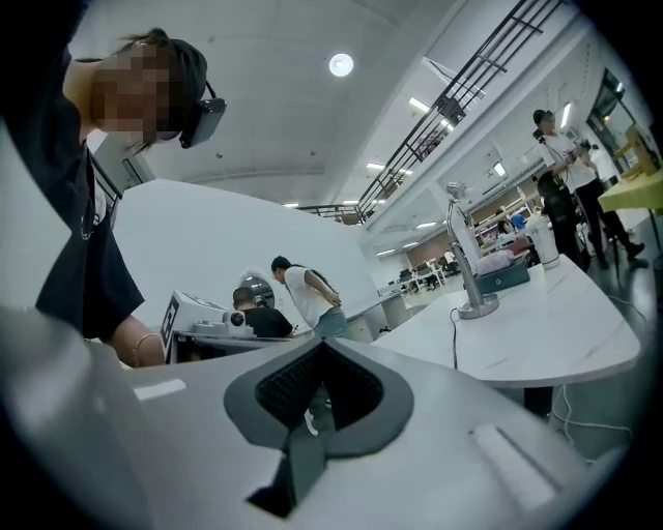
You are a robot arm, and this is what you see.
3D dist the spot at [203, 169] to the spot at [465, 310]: 6.28 metres.
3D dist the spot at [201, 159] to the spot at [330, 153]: 4.20 metres.
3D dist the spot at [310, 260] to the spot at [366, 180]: 5.56 metres.
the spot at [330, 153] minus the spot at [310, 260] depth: 2.74 metres.
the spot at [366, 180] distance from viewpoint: 6.13 metres.
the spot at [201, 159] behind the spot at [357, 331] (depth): 2.03 metres.
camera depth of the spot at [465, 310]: 0.40 metres.
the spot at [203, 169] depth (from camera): 3.76 metres.
